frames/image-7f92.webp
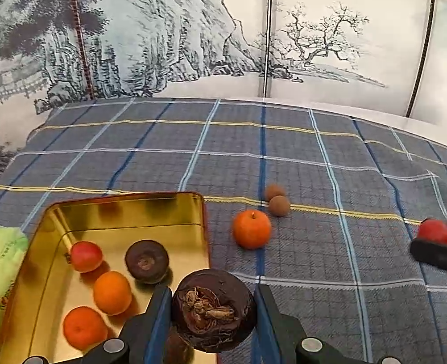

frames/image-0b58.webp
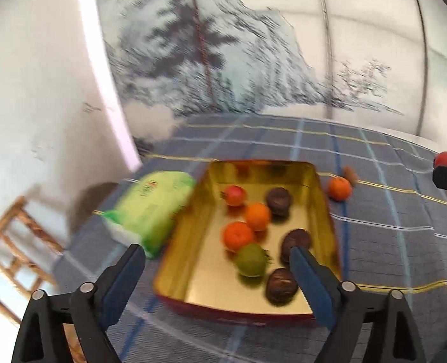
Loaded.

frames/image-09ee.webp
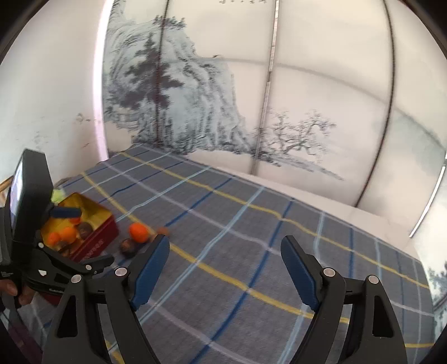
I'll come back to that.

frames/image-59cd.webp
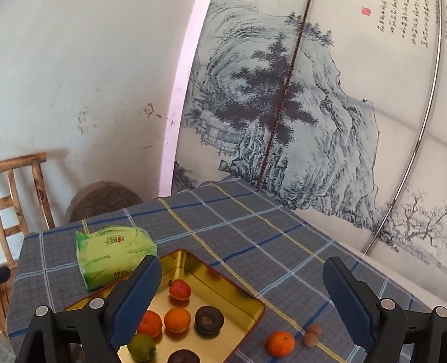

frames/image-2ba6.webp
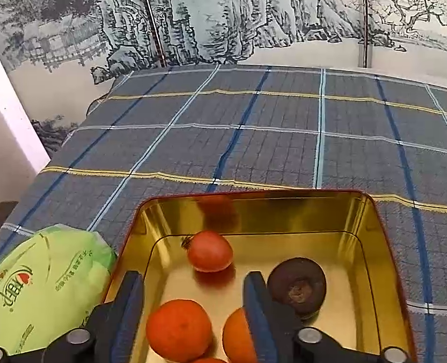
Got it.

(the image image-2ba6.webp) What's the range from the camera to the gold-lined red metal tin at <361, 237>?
20.7 cm
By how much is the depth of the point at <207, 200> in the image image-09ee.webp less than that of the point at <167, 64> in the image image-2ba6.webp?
24.1 cm
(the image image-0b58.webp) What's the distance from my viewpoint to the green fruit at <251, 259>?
19.2 cm
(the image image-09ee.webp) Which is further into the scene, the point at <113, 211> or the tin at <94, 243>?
The point at <113, 211>
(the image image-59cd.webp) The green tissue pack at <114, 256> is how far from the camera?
29.2 cm
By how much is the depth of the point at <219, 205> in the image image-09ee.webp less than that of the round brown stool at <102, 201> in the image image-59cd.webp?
43.8 cm
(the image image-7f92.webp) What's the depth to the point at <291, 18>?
63.2 cm
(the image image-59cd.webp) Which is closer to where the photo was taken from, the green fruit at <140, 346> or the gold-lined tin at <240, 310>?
The green fruit
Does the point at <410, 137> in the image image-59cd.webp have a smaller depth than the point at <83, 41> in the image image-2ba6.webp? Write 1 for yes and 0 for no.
1
